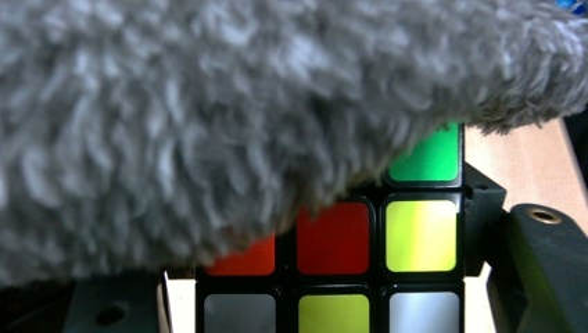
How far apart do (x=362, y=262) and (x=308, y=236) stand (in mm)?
15

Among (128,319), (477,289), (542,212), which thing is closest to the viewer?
(128,319)

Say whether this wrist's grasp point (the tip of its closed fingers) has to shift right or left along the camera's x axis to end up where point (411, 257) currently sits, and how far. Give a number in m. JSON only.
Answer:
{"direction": "right", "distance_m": 0.018}

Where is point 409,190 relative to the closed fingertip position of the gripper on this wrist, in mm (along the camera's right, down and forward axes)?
(17, 4, -41)

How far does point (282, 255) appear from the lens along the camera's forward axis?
71mm

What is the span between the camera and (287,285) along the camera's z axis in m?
0.07

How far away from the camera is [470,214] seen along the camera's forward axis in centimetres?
7.4

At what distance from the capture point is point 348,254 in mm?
72

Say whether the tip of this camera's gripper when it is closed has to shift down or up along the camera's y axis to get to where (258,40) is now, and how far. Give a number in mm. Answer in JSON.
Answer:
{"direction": "up", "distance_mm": 26}

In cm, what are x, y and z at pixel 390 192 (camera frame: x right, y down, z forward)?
(2.3, 0.6, 7.1)

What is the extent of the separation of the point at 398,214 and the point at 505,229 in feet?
0.09

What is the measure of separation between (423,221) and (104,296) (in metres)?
0.07

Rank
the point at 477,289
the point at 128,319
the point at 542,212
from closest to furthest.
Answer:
the point at 128,319 < the point at 542,212 < the point at 477,289

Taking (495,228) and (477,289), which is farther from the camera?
(477,289)

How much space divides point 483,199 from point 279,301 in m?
0.06

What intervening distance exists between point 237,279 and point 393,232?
0.126 ft

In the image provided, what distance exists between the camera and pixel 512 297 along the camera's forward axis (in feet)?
0.22

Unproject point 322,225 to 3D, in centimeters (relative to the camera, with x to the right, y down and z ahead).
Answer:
(0.7, 1.4, 7.1)

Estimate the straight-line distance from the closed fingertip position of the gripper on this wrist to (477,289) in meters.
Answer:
0.11

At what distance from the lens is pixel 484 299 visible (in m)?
0.15

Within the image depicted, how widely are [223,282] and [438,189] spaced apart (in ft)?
0.18

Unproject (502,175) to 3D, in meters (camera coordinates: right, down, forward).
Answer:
(0.122, 0.005, 0.174)

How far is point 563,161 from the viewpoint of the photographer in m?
0.17

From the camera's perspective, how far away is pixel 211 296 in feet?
0.23

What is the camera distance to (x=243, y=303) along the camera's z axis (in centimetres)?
7.2

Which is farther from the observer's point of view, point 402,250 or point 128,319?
point 402,250

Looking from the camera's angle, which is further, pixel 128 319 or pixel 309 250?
pixel 309 250
